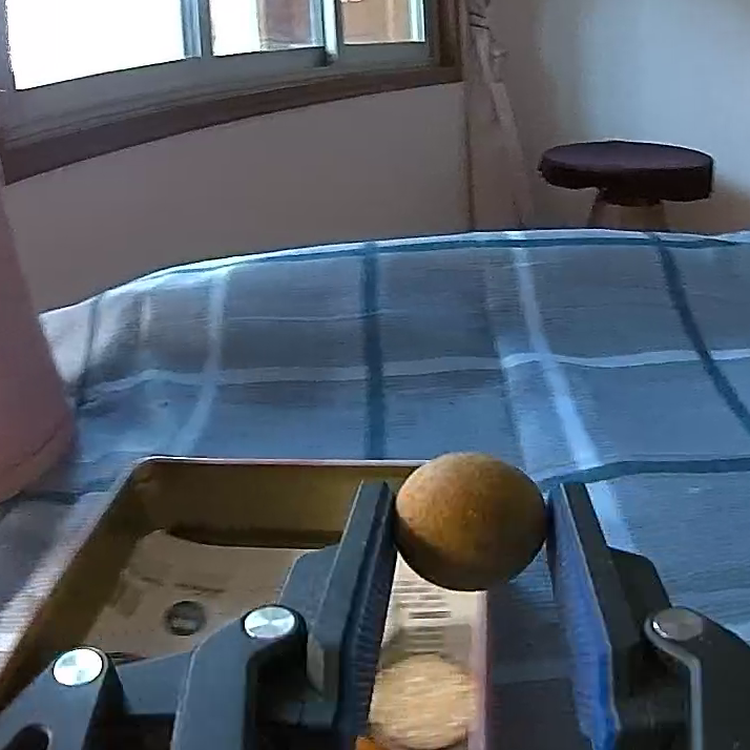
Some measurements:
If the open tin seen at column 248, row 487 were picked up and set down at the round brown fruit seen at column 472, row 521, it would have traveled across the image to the right.
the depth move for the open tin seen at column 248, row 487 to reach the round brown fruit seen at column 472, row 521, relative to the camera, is closer
